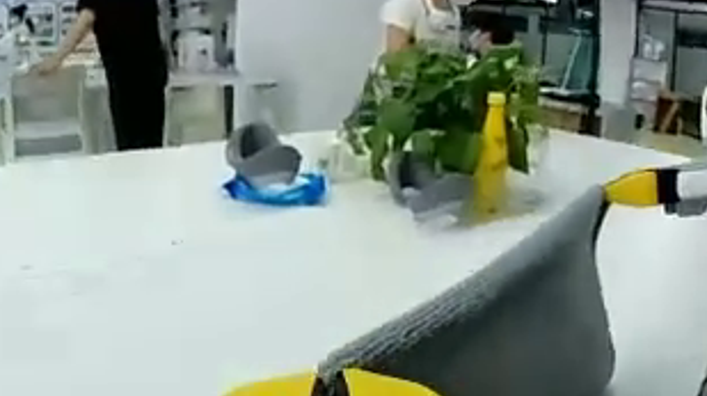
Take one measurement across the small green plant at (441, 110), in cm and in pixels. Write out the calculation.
Actual span ≈ 36.0 cm
Opposite edges: (352, 116), (537, 104)
Span in the image = √((537 - 352)² + (116 - 104)²) = 185 px
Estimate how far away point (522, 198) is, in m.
0.92
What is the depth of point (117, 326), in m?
0.42
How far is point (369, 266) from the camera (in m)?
0.60
